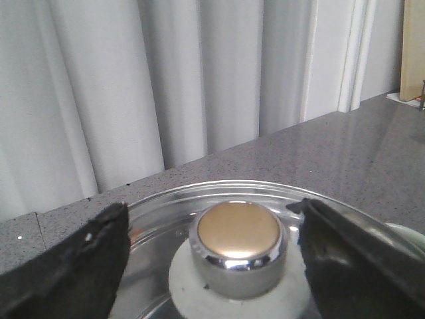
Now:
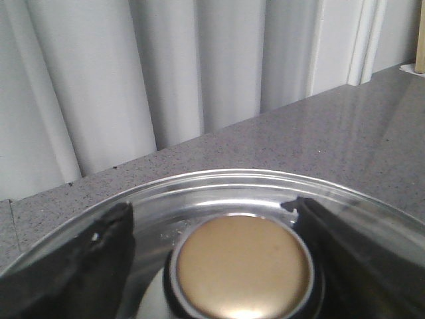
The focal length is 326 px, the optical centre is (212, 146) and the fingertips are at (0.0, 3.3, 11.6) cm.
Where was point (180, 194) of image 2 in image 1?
[186, 201]
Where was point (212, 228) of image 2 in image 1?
[218, 210]
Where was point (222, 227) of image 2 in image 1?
[225, 209]
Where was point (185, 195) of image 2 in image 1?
[191, 202]
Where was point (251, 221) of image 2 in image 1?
[244, 204]
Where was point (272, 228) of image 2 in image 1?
[257, 208]
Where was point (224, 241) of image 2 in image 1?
[225, 215]
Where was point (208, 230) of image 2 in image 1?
[216, 211]
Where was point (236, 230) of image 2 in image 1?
[234, 210]
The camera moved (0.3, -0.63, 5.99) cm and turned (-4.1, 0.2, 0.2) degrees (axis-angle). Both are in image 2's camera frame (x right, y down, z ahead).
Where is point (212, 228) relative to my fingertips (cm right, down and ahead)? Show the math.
Same point in image 1: (218, 210)
Lens distortion: small
With the camera's turn undone = (218, 210) rotated by (4.1, -0.2, -0.2) degrees = (217, 186)
Parallax in y = 186 - 228 = -42 px
Pixels from centre = 186 - 146 = 40 px
Depth = (focal length * move down - pixels from centre * move ahead) / parallax = (326 * (-0.63) - 40 * 5.99) / (-42) = (-205.38 - 239.6) / (-42) = -444.98 / (-42) = 10.6 cm
Right of the camera = (x - centre x) * depth / focal length = (212 - 212) * 10.6 / 326 = 0.0 cm
Down from the camera = (y - centre y) * depth / focal length = (228 - 146) * 10.6 / 326 = 2.7 cm
From the fingertips = (right, down, depth) - fingertips = (0.0, 2.7, 10.6) - (0.0, 3.3, 11.6) = (0.0, -0.6, -1.0) cm
Would the fingertips close on that exact spot? yes
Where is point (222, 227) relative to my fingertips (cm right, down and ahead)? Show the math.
Same point in image 1: (225, 209)
Lens distortion: small
With the camera's turn undone = (225, 209) rotated by (4.1, -0.2, -0.2) degrees = (224, 185)
Parallax in y = 185 - 227 = -42 px
Pixels from centre = 185 - 146 = 39 px
Depth = (focal length * move down - pixels from centre * move ahead) / parallax = (326 * (-0.63) - 39 * 5.99) / (-42) = (-205.38 - 233.61) / (-42) = -438.99 / (-42) = 10.5 cm
Right of the camera = (x - centre x) * depth / focal length = (222 - 212) * 10.5 / 326 = 0.3 cm
Down from the camera = (y - centre y) * depth / focal length = (227 - 146) * 10.5 / 326 = 2.6 cm
From the fingertips = (right, down, depth) - fingertips = (0.3, 2.6, 10.5) - (0.0, 3.3, 11.6) = (0.3, -0.7, -1.1) cm
Would the fingertips close on that exact spot? maybe
